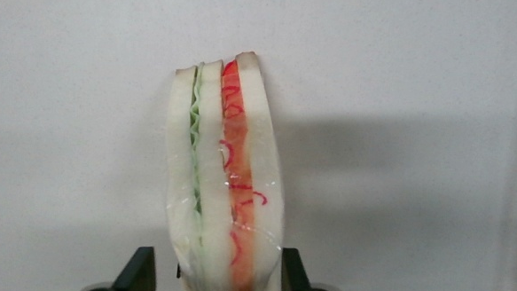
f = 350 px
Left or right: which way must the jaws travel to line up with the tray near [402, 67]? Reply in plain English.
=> Going by the photo, right.
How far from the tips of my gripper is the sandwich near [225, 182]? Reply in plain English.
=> About 44mm from the sandwich near [225, 182].
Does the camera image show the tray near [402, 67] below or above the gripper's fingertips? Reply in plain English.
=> In the camera image, the tray near [402, 67] is above the gripper's fingertips.
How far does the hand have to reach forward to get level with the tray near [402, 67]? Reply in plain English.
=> 43mm forward.
